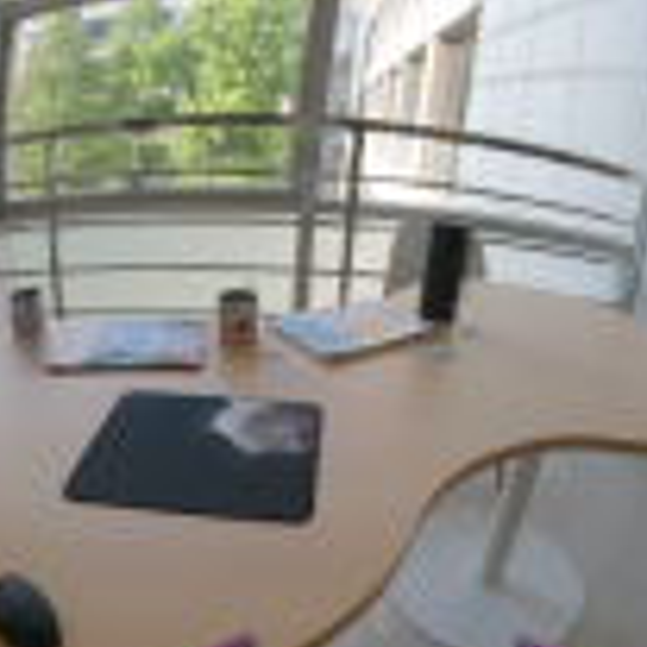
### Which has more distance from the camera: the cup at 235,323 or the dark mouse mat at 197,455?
Probably the cup.

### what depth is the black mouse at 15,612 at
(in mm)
366 mm or so.

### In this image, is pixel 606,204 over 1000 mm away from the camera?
yes

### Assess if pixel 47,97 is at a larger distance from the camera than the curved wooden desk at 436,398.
yes

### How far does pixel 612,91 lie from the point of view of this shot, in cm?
I'd say 254.4 cm.

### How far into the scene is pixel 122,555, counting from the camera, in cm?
Maybe 48.8 cm.

